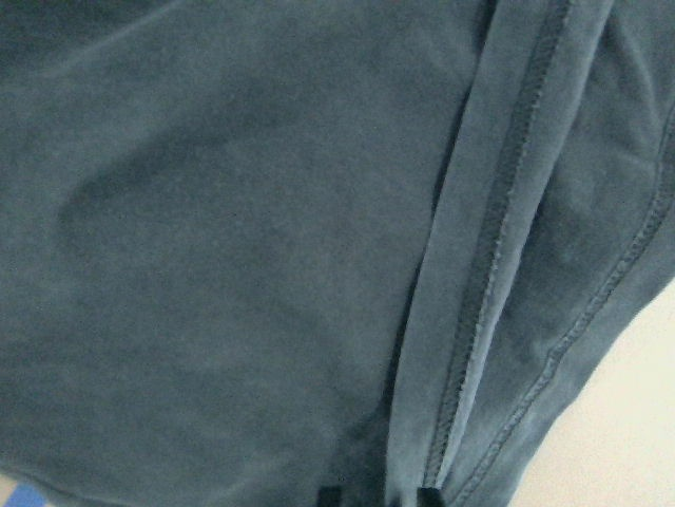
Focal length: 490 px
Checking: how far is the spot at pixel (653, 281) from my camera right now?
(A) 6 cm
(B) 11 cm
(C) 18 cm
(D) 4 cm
(C) 18 cm
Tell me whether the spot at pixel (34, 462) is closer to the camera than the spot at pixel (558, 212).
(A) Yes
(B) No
(A) Yes
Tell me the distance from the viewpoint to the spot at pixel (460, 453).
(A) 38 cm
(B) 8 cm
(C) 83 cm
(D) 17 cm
(D) 17 cm
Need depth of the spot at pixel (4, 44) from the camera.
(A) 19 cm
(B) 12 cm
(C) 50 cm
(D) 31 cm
(B) 12 cm
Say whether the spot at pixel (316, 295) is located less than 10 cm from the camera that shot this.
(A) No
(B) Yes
(A) No
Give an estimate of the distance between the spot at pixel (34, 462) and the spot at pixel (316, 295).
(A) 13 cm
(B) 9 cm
(B) 9 cm
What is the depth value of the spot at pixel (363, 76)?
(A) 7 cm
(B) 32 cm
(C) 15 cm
(C) 15 cm
